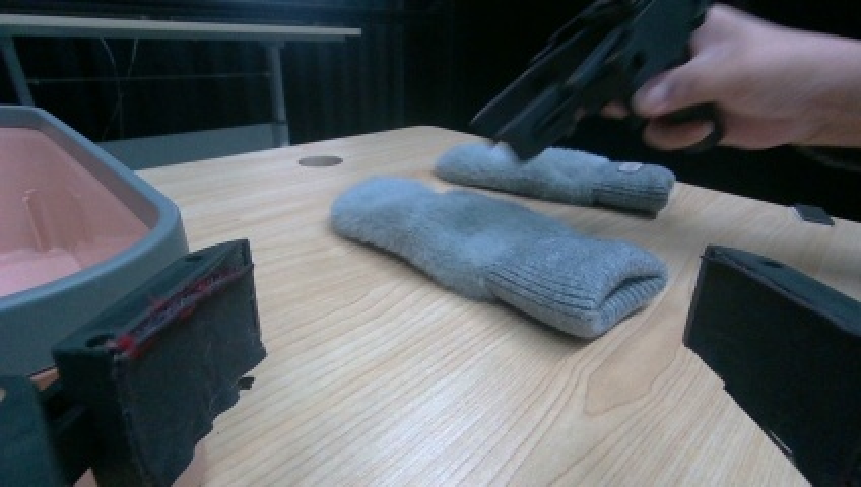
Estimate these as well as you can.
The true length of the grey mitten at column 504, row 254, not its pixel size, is 20.8 cm.
